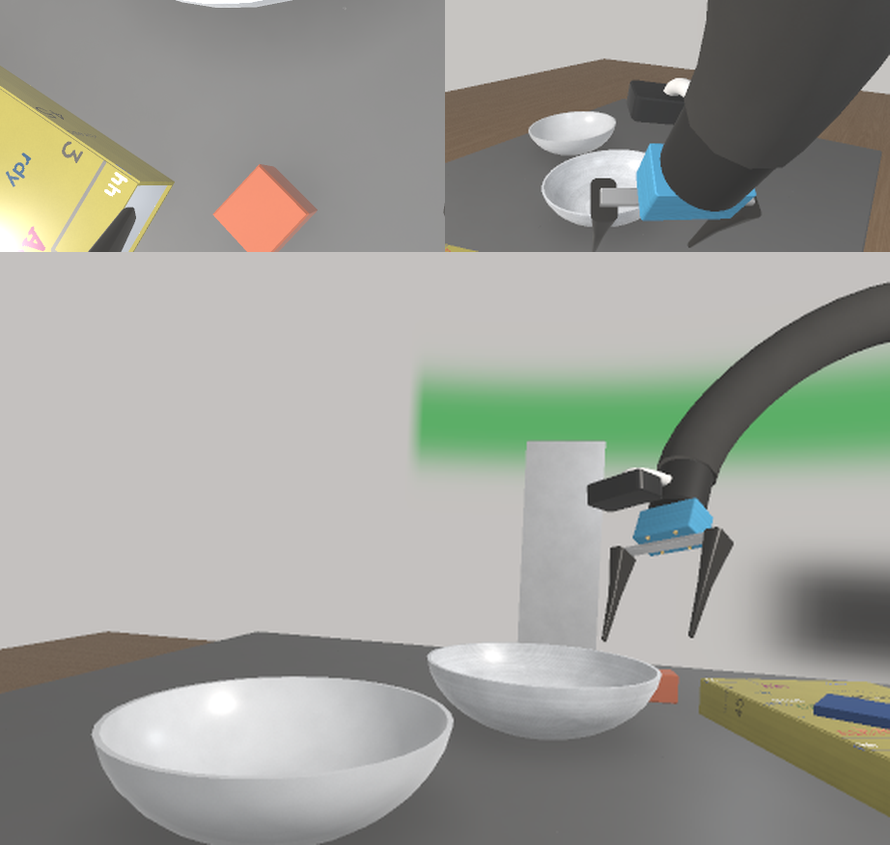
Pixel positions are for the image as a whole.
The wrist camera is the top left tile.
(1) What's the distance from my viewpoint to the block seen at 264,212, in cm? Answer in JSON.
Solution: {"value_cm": 16.8}
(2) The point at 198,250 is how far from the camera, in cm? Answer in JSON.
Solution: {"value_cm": 20.5}
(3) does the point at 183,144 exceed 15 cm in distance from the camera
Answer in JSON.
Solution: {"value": true}
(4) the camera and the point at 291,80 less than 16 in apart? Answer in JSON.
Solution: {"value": true}
